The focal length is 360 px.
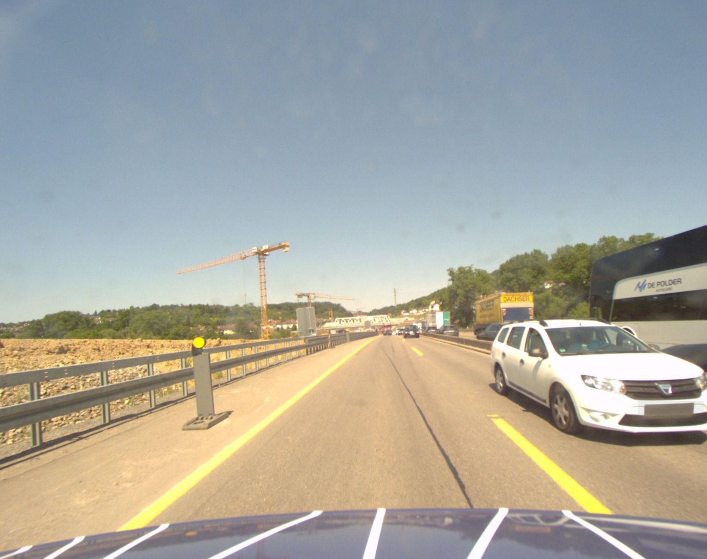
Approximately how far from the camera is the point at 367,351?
22185 millimetres

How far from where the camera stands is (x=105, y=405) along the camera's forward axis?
21.0 feet

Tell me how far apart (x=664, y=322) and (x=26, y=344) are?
22.6 m

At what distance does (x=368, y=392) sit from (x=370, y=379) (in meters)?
2.18

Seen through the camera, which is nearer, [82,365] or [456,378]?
[456,378]

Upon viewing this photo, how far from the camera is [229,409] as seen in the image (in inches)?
309

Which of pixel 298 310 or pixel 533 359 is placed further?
pixel 298 310

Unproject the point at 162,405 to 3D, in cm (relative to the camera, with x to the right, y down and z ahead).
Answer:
(-470, 315, 905)

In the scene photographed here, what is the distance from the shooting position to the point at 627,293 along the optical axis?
12.0 m

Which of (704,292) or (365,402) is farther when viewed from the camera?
(704,292)

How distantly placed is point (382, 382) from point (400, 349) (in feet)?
45.1

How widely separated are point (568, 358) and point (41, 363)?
54.2ft

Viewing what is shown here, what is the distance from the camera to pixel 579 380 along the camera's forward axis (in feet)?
16.9

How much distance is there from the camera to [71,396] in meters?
10.9

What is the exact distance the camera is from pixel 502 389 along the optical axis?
266 inches

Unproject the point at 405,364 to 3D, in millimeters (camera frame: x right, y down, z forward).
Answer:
(2220, 3498, 14444)

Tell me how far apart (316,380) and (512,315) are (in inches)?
782

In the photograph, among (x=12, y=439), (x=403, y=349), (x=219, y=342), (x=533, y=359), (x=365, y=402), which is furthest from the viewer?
(x=219, y=342)

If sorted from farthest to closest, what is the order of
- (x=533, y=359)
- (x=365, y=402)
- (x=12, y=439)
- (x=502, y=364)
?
(x=365, y=402)
(x=502, y=364)
(x=533, y=359)
(x=12, y=439)

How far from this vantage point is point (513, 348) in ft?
21.7

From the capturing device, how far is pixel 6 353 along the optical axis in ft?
43.8

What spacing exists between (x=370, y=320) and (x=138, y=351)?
54.5m

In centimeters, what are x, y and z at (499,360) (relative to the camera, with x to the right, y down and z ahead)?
(297, 161, 690)
